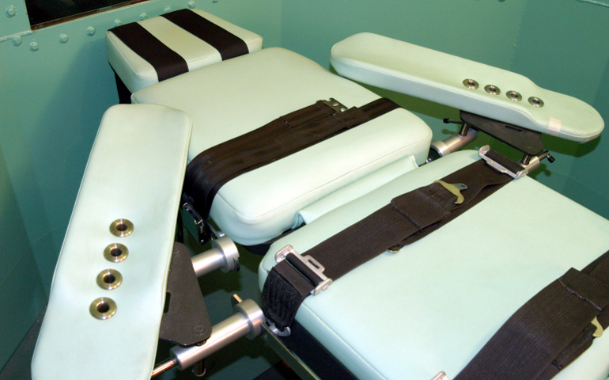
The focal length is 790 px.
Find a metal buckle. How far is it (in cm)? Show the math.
Pixel: (308, 264)
Edges: (283, 248), (329, 285)
Apparent size = √((329 − 283)² + (285 − 248)²) = 59 px
Actual size ≈ 9.7 cm
Depth = focal length × actual size / apparent size = 790 × 9.7 / 59 = 129.9 cm
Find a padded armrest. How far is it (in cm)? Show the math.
Pixel: (454, 90)
Edges: (333, 47), (603, 126)
Apparent size = √((603 − 333)² + (126 − 47)²) = 281 px
Actual size ≈ 58.1 cm
Depth = focal length × actual size / apparent size = 790 × 58.1 / 281 = 163.3 cm
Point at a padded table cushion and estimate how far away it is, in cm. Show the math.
Pixel: (264, 103)
Edges: (131, 98), (421, 162)
Apparent size = √((421 − 131)² + (162 − 98)²) = 297 px
Actual size ≈ 58.5 cm
Depth = focal length × actual size / apparent size = 790 × 58.5 / 297 = 155.6 cm
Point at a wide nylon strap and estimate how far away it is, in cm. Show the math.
Pixel: (376, 237)
Edges: (262, 303), (493, 170)
Apparent size = √((493 − 262)² + (303 − 170)²) = 267 px
Actual size ≈ 45.2 cm
Depth = focal length × actual size / apparent size = 790 × 45.2 / 267 = 133.7 cm
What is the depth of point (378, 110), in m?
1.62
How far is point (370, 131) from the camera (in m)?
1.55
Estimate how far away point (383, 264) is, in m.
1.31
